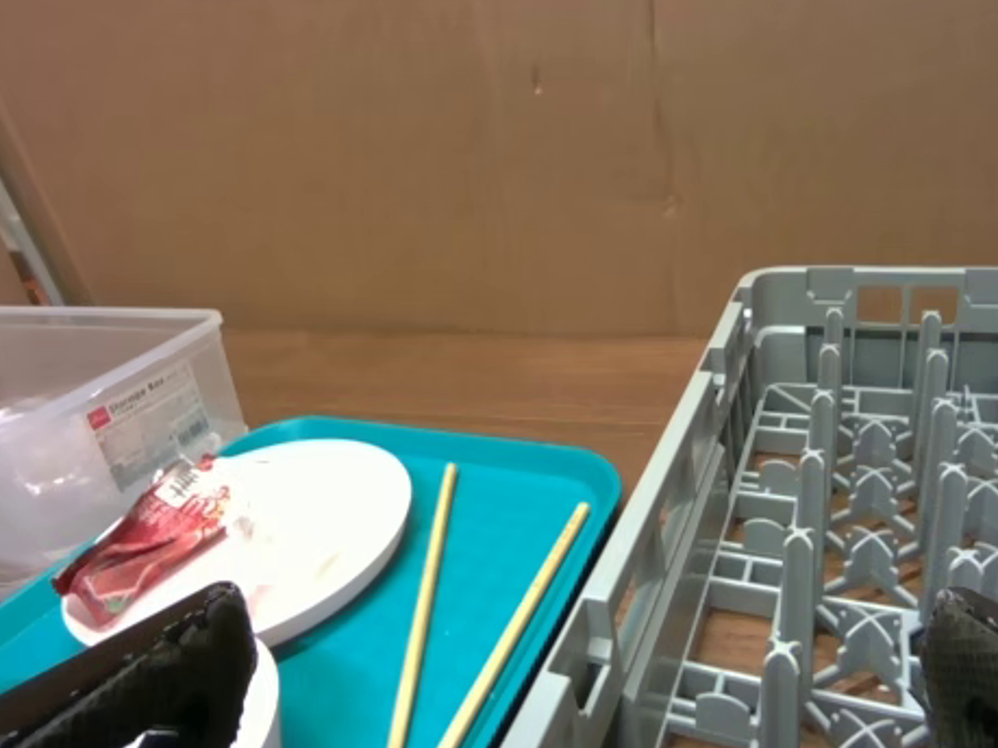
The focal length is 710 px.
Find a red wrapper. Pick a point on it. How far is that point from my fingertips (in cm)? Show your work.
Where the fingertips would meet: pixel (583, 624), depth ≈ 9.5 cm
Red wrapper: pixel (168, 529), depth ≈ 40.7 cm
Forward = object depth - fingertip depth = 40.7 - 9.5 = 31.2 cm
Right of the fingertips ≈ -24.2 cm
Down from the fingertips ≈ 6.1 cm
Total distance = sqrt(forward^2 + right^2 + down^2) = sqrt(31.2^2 + (-24.2)^2 + 6.1^2) = 40.0 cm
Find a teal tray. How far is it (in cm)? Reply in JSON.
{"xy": [527, 479], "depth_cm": 45.3}
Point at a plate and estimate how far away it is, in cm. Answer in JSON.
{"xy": [322, 490], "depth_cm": 45.5}
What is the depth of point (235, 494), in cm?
44.3
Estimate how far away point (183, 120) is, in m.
0.715
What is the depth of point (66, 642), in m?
0.367
